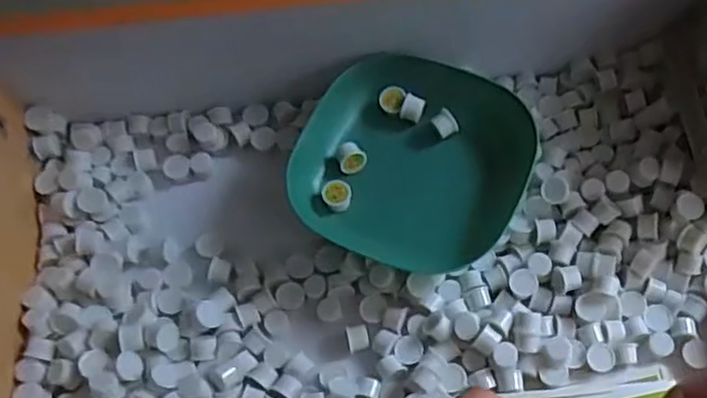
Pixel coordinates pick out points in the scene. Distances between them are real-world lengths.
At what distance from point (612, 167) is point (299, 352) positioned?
9.32 inches

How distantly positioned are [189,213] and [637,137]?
304 millimetres

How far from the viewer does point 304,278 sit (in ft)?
1.39

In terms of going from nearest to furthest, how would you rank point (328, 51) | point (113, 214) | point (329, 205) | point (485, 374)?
point (485, 374), point (329, 205), point (113, 214), point (328, 51)

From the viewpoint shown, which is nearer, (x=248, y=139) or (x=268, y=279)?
(x=268, y=279)

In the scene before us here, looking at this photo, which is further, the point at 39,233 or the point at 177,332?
the point at 39,233

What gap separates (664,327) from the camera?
1.238 ft

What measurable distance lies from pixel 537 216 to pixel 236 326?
7.80 inches

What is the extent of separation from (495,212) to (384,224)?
2.72 inches

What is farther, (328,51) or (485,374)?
(328,51)

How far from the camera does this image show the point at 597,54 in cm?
45.6

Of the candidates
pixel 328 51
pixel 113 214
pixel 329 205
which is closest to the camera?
pixel 329 205

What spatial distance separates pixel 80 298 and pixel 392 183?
0.20 metres

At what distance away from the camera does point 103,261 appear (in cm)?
43.3

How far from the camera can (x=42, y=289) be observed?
427 mm

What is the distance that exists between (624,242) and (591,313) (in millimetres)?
52

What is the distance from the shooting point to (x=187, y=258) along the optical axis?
444mm

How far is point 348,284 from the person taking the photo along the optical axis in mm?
420

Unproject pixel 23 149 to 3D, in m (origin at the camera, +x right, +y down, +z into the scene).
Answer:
(-0.206, -0.028, 0.462)

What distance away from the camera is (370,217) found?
0.41 meters

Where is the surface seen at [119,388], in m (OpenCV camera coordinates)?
(-0.132, 0.109, 0.392)

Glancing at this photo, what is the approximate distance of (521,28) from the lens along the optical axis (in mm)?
483

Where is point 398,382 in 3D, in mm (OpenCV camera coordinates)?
(27, 109, 386)
